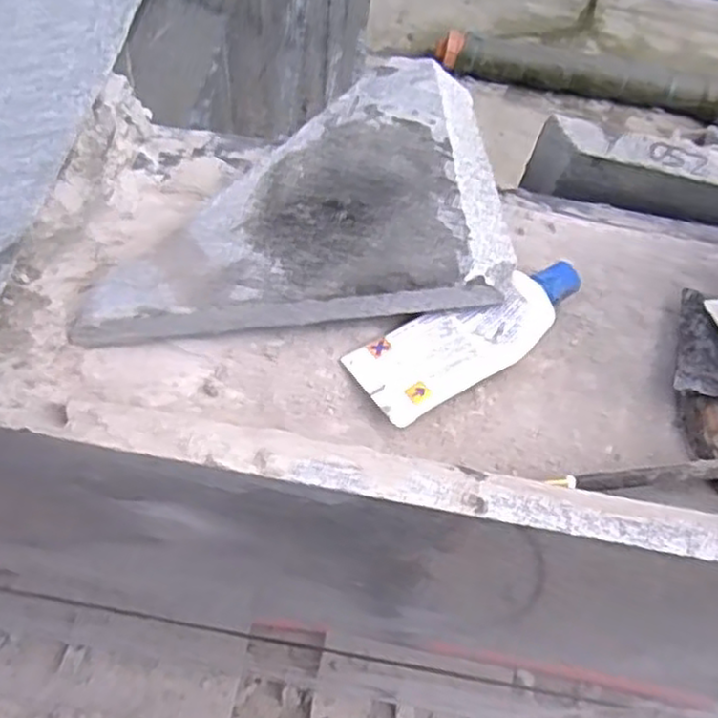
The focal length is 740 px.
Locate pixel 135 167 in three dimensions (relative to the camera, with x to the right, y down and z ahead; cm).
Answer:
(-11.1, -9.5, 36.8)

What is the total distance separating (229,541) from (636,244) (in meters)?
1.060

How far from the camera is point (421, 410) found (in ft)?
1.017

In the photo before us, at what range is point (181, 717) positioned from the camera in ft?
4.015

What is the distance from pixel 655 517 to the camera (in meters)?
0.266

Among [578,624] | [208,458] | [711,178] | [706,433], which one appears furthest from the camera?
[578,624]

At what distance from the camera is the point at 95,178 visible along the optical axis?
0.335 meters

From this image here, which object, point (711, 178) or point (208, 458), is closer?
point (208, 458)

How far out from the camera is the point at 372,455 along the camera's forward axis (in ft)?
0.891

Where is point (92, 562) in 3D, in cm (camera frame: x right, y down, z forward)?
(-46.0, 35.1, 128.1)

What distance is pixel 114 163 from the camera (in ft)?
1.158

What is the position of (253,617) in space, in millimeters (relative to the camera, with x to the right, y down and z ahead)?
(-184, 450, 1295)

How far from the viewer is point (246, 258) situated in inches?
12.70

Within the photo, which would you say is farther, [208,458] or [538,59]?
[538,59]

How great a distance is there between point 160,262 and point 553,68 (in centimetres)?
174.8

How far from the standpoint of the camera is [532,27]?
1.991 metres

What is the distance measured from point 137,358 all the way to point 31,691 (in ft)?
3.748

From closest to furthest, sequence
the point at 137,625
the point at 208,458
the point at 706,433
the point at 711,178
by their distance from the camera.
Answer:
the point at 208,458
the point at 706,433
the point at 711,178
the point at 137,625

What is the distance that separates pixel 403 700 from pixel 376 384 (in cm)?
107.0

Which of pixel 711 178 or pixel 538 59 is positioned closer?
pixel 711 178

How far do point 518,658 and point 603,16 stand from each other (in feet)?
5.590

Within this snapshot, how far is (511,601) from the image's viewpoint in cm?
139.9

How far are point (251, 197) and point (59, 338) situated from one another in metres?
0.105
